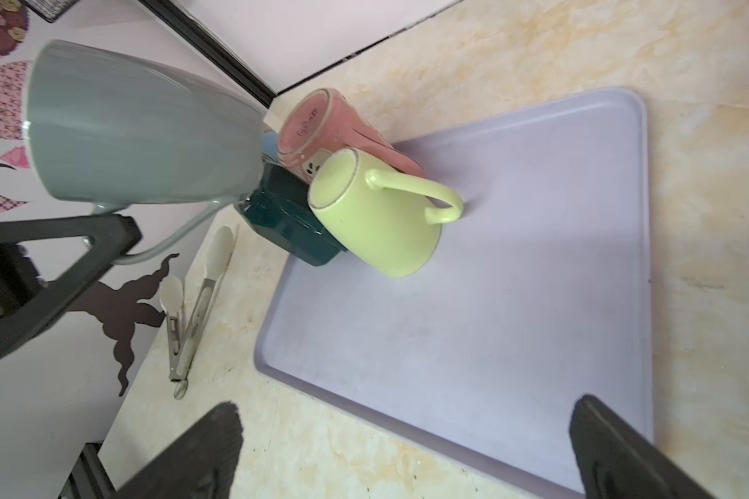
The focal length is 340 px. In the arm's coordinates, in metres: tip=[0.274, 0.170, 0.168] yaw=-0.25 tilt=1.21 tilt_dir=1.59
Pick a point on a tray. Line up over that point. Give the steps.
Tray: pixel (461, 354)
Spot straight below the gripper: (568, 468)
Offset right in the image ≈ -0.059 m
Offset up in the image ≈ 0.070 m
Image right, in the arm's axes = (cos(yaw), sin(yaw)) = (cos(-0.25), sin(-0.25)) = (0.969, -0.247)
Image up, in the arm's axes = (-sin(yaw), cos(yaw)) = (0.247, 0.969)
Move = offset right × image right + offset up × image up = -0.059 × (0.969, -0.247) + 0.070 × (0.247, 0.969) = (-0.040, 0.082) m
New position = tip + move = (0.274, 0.170) + (-0.040, 0.082) = (0.234, 0.252) m
Length of the move = √((-0.040)² + 0.082²) = 0.091 m
Lined up already (within 0.02 m)? 0.091 ≥ 0.02, so no
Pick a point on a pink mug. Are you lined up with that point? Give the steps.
Pink mug: pixel (324, 126)
Spot straight below the gripper: (568, 468)
Offset right in the image ≈ -0.112 m
Offset up in the image ≈ 0.236 m
Image right, in the arm's axes = (cos(yaw), sin(yaw)) = (cos(-0.25), sin(-0.25)) = (0.969, -0.247)
Image up, in the arm's axes = (-sin(yaw), cos(yaw)) = (0.247, 0.969)
Move = offset right × image right + offset up × image up = -0.112 × (0.969, -0.247) + 0.236 × (0.247, 0.969) = (-0.050, 0.256) m
New position = tip + move = (0.274, 0.170) + (-0.050, 0.256) = (0.224, 0.426) m
Length of the move = √((-0.050)² + 0.256²) = 0.261 m
Lined up (within 0.02 m)? 0.261 ≥ 0.02, so no
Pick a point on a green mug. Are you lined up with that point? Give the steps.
Green mug: pixel (369, 203)
Spot straight below the gripper: (568, 468)
Offset right in the image ≈ -0.082 m
Offset up in the image ≈ 0.160 m
Image right, in the arm's axes = (cos(yaw), sin(yaw)) = (cos(-0.25), sin(-0.25)) = (0.969, -0.247)
Image up, in the arm's axes = (-sin(yaw), cos(yaw)) = (0.247, 0.969)
Move = offset right × image right + offset up × image up = -0.082 × (0.969, -0.247) + 0.160 × (0.247, 0.969) = (-0.040, 0.175) m
New position = tip + move = (0.274, 0.170) + (-0.040, 0.175) = (0.234, 0.345) m
Length of the move = √((-0.040)² + 0.175²) = 0.180 m
Lined up (within 0.02 m)? 0.180 ≥ 0.02, so no
